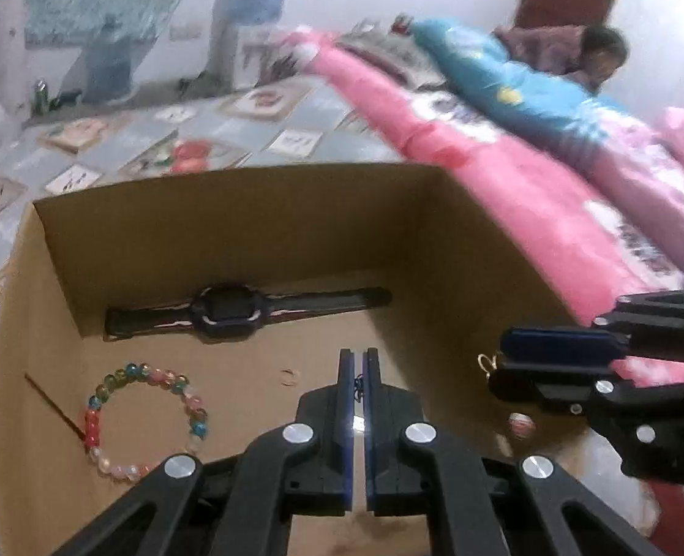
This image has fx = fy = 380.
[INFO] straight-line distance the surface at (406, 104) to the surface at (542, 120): 10.6 in
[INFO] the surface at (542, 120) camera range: 23.3 in
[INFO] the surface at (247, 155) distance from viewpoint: 17.3 in
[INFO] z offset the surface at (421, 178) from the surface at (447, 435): 7.9 in
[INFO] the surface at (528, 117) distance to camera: 23.9 in
